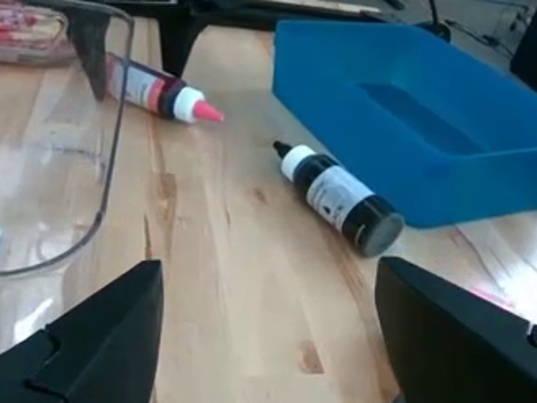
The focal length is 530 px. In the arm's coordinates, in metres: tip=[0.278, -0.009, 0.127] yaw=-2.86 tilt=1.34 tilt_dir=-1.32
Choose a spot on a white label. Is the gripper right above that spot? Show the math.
White label: pixel (338, 190)
Spot straight below the gripper: below the picture
Gap right in the picture ≈ 0.073 m
Gap up in the picture ≈ 0.217 m
Picture right, in the arm's axes = (cos(yaw), sin(yaw)) = (cos(-2.86), sin(-2.86)) = (-0.961, -0.278)
Picture up, in the arm's axes = (-sin(yaw), cos(yaw)) = (0.278, -0.961)
Move = gap right · picture right + gap up · picture up = 0.073 · (-0.961, -0.278) + 0.217 · (0.278, -0.961) = (-0.010, -0.229) m
Goal = tip + move = (0.278, -0.009) + (-0.010, -0.229) = (0.268, -0.238) m
Distance to move = √((-0.010)² + (-0.229)²) = 0.229 m
Lined up (within 0.02 m)? 0.229 ≥ 0.02, so no
